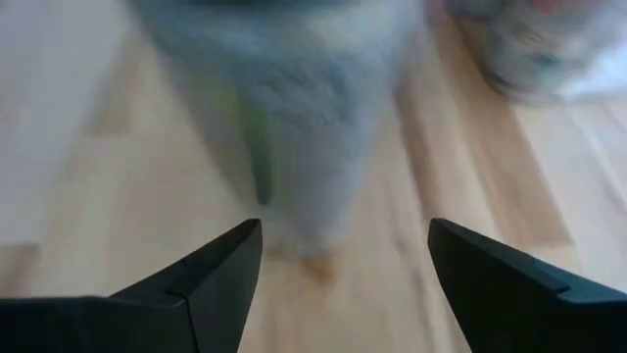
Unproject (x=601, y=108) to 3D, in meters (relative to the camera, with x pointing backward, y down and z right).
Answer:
(-0.235, -0.051, 0.209)

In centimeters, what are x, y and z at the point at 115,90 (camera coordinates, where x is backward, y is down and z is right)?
(-22.8, -6.3, -14.8)

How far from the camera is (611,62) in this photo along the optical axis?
251 millimetres

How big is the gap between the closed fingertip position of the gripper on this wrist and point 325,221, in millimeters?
81

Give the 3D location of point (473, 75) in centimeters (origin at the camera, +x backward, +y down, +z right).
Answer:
(-24.6, -7.9, 11.9)

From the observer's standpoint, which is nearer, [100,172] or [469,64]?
[100,172]

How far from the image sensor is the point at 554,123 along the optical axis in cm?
22.8

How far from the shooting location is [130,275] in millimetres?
172

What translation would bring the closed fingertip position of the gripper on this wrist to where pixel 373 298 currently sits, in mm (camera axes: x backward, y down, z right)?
(-63, 47, 18)

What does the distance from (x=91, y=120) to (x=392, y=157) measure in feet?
0.68

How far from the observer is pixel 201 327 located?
6.3 cm

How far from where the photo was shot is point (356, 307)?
17.0 centimetres

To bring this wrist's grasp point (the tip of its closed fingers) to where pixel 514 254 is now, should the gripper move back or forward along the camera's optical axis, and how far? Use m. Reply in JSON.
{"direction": "back", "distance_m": 0.032}

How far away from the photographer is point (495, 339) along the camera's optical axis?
0.07m

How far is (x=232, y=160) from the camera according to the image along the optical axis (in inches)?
8.10

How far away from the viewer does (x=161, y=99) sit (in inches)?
8.88

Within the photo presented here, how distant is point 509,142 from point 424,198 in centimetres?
7.8

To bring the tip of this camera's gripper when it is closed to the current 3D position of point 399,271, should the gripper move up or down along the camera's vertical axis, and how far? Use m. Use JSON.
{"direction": "down", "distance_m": 0.034}

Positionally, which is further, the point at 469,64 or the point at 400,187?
the point at 469,64

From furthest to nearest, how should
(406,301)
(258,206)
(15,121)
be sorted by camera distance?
(15,121) → (258,206) → (406,301)

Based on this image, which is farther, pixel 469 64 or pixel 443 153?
pixel 469 64

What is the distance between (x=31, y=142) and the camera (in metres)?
0.21

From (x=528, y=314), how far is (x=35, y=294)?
22.0 centimetres

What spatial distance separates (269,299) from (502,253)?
0.13 metres

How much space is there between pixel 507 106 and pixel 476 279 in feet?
0.65

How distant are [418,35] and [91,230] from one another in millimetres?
272

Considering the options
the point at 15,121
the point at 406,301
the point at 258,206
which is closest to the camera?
the point at 406,301
